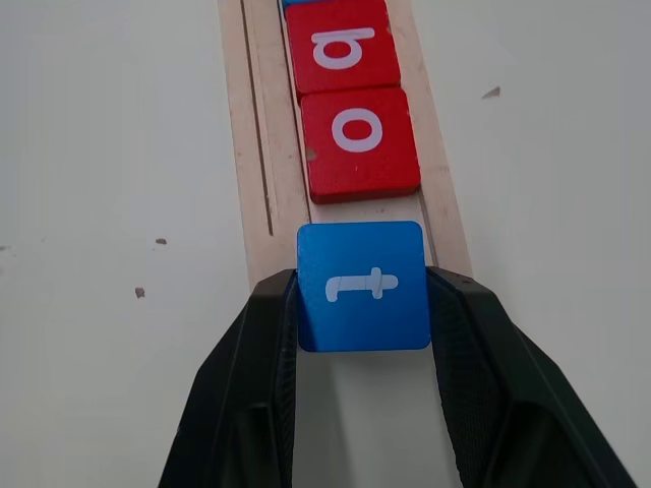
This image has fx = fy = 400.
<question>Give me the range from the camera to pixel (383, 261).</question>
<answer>3.7 inches.</answer>
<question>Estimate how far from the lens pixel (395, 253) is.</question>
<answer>3.7 inches.</answer>
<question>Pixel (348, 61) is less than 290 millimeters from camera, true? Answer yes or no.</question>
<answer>Yes.</answer>
